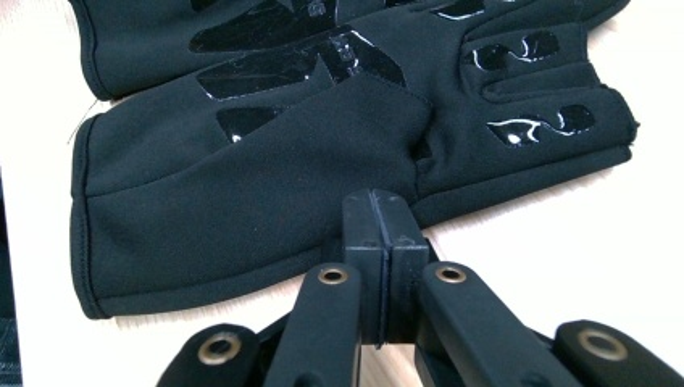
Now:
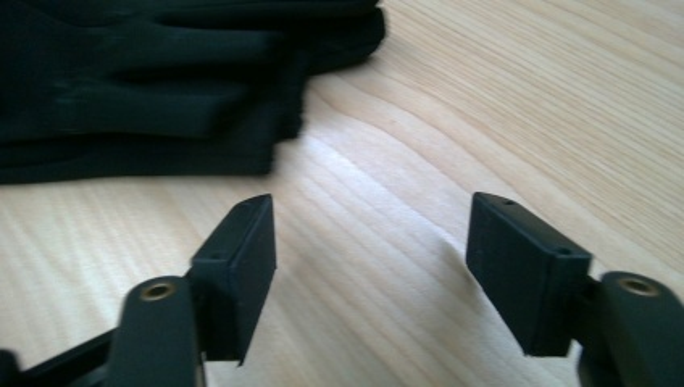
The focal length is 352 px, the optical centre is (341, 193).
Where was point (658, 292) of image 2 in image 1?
on the gripper
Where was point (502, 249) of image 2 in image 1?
on the gripper
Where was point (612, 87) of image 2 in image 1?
out of view
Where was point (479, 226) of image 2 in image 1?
on the gripper
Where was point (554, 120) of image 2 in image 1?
out of view
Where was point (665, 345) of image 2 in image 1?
on the gripper
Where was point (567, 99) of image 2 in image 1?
out of view
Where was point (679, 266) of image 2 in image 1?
out of view
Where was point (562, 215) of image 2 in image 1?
out of view
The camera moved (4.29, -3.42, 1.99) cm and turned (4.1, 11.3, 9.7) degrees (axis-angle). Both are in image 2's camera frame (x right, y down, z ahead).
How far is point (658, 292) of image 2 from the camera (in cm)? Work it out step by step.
In image 1: it moves with the camera, so can't triangulate
Depth by eye ≈ 6.0 cm
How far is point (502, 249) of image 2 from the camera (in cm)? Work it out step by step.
In image 1: it moves with the camera, so can't triangulate
Depth by eye ≈ 7.8 cm
